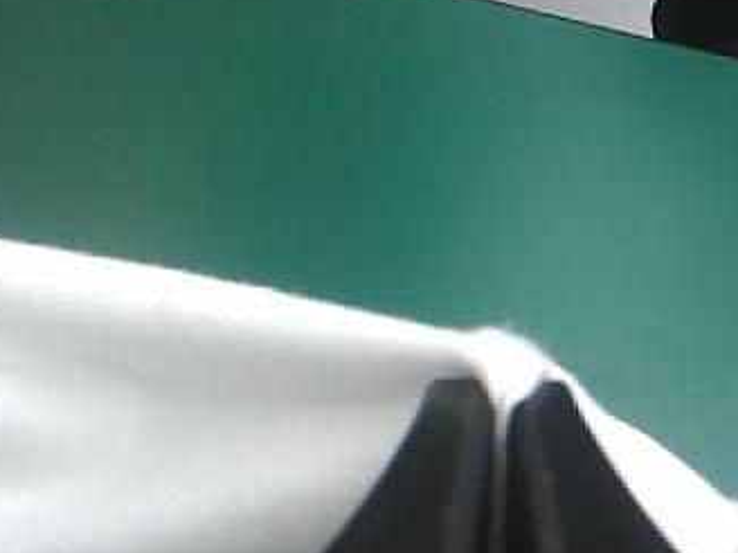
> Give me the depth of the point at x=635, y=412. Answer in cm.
54.2cm
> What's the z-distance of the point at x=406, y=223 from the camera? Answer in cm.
61.6cm
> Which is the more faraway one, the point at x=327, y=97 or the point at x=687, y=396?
the point at x=327, y=97
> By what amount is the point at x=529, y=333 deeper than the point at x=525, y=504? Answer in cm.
47.7cm
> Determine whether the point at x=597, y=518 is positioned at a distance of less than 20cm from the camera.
yes
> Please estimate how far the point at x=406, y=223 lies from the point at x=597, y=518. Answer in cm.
52.8cm
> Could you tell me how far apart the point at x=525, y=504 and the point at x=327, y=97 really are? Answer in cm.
59.3cm
